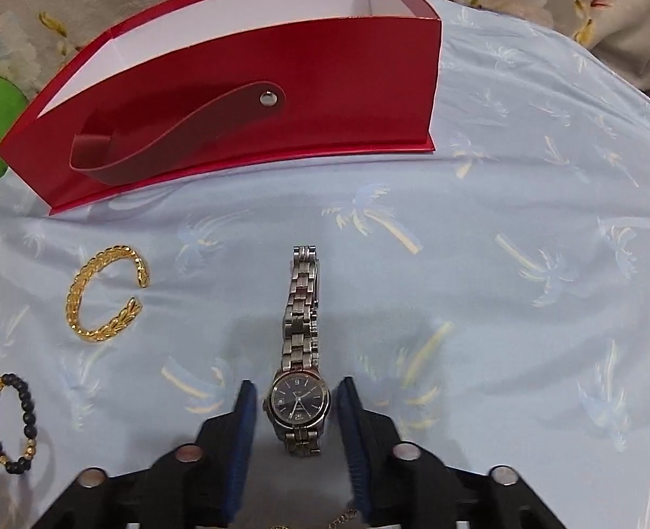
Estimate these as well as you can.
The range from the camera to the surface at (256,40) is 0.137 meters.
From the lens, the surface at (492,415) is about 0.110 meters away.
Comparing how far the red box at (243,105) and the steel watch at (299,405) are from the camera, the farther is the red box.
